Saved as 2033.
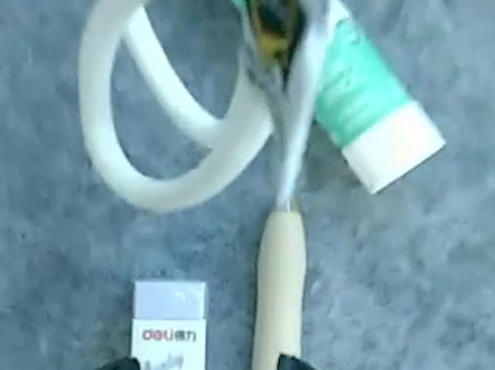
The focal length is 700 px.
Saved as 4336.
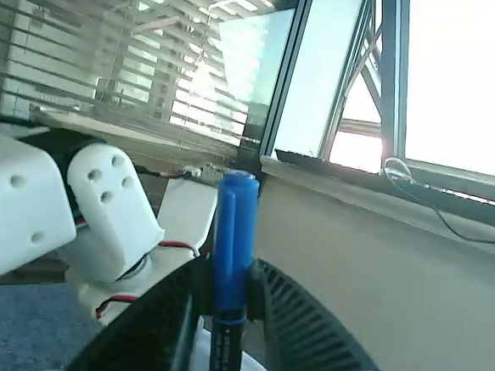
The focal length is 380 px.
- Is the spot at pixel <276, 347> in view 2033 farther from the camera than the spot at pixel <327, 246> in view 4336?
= No
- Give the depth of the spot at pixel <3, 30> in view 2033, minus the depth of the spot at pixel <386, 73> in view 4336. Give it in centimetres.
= -57.5
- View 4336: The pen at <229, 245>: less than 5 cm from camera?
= No
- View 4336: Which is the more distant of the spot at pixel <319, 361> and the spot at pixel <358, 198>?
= spot at pixel <358, 198>
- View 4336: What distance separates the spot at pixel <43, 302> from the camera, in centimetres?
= 55.3
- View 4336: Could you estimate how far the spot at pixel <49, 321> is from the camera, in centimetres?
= 51.0
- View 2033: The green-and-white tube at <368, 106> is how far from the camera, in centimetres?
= 16.3
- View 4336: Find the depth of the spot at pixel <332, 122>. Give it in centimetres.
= 74.4
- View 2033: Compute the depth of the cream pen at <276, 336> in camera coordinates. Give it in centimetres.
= 16.1
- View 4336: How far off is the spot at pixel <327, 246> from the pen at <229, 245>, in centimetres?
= 53.1
